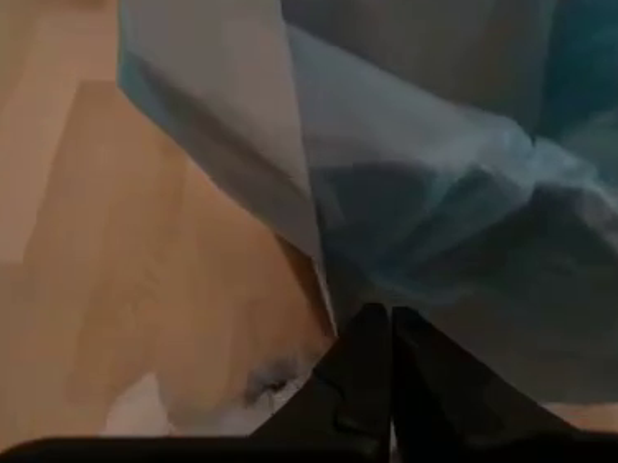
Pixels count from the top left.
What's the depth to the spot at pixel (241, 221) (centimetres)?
33.5 centimetres.
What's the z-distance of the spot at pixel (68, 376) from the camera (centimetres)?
29.3 centimetres.
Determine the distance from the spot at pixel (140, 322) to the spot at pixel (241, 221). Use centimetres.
8.4 centimetres.
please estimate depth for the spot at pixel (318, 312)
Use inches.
12.3 inches.
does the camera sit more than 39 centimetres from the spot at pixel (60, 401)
No.
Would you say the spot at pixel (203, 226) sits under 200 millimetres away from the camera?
No.
